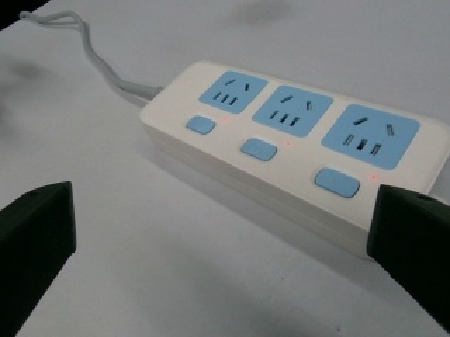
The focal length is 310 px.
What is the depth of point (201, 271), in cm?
16.0
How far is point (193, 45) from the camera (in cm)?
30.2
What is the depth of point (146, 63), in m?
0.305
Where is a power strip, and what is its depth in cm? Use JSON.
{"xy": [304, 145], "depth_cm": 15.5}
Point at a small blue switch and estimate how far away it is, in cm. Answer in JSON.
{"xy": [333, 180], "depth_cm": 13.9}
